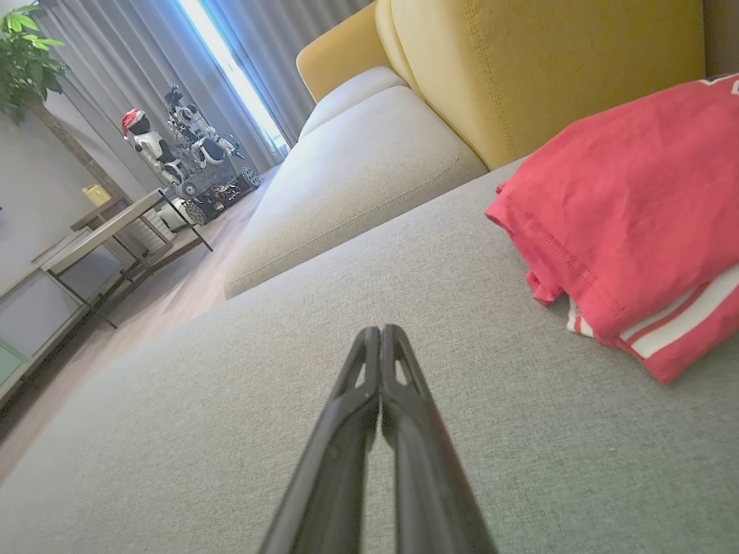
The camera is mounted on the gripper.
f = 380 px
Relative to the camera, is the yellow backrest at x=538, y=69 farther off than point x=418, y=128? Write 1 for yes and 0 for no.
0

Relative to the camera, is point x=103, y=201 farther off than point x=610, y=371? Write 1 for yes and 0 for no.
1

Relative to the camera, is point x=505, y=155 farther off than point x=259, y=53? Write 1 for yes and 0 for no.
0

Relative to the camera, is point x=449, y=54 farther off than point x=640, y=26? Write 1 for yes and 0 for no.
1

